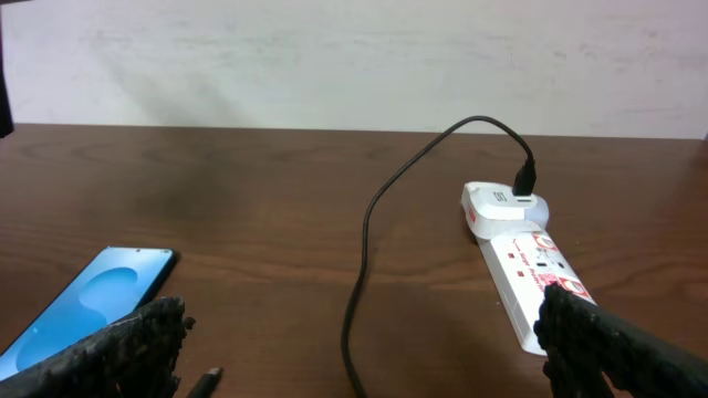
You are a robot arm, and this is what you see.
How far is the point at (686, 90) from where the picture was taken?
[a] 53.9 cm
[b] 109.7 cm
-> a
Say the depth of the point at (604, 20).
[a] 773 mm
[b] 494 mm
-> b
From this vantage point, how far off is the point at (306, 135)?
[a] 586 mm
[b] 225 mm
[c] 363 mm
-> a
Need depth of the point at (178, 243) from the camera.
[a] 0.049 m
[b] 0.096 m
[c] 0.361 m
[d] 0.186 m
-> c
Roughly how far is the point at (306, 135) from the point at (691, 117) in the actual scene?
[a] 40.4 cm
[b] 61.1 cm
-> b
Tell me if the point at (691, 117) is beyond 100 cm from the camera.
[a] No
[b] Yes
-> a
